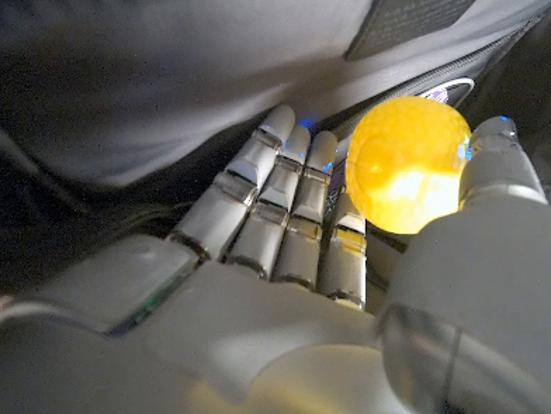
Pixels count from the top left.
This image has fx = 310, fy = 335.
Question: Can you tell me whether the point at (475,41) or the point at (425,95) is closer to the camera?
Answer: The point at (475,41), by the look of it.

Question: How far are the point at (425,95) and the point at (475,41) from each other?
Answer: Around 4.4 cm.

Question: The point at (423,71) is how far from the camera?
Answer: Somewhere near 17.4 cm.

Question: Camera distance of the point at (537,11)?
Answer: I'd estimate 17.0 cm.

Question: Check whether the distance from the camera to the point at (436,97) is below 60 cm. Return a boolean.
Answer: true

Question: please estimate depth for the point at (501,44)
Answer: That's 20.1 cm.

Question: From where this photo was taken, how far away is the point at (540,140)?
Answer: About 20.1 cm.

